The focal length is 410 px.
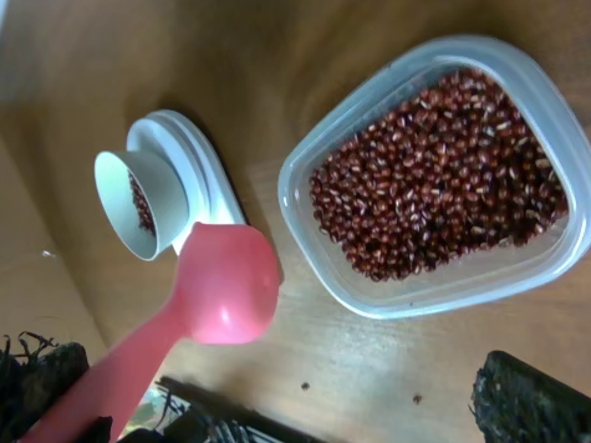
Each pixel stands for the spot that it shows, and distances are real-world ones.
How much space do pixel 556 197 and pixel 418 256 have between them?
0.267ft

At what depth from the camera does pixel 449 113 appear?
20.8cm

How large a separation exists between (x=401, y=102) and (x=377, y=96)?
0.095ft

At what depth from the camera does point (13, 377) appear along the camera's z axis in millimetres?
72

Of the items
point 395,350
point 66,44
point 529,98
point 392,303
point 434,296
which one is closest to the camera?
point 529,98

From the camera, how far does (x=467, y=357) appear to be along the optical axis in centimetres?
30.3

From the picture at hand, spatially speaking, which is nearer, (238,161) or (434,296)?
(434,296)

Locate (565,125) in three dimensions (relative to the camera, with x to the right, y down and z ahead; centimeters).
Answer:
(9.7, -3.5, 14.6)

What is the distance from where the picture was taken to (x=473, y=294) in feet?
0.637

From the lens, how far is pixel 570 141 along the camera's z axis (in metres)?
0.146

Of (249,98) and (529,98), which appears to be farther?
(249,98)

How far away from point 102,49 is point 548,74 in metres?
0.488

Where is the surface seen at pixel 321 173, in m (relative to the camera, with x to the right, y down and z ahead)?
(0.016, -0.030, 0.255)

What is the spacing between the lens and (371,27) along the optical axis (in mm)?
254

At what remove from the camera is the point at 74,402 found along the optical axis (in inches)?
3.37

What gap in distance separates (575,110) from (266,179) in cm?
24.4

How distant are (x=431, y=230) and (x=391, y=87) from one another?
0.093m

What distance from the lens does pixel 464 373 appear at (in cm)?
31.0

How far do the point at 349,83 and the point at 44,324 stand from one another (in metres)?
1.082

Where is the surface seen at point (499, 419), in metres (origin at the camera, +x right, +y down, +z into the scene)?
(0.044, 0.043, 0.088)

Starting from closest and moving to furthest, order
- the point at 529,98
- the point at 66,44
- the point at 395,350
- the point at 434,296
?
the point at 529,98
the point at 434,296
the point at 395,350
the point at 66,44

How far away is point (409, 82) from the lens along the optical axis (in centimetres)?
18.7

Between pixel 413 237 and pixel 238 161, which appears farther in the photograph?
pixel 238 161
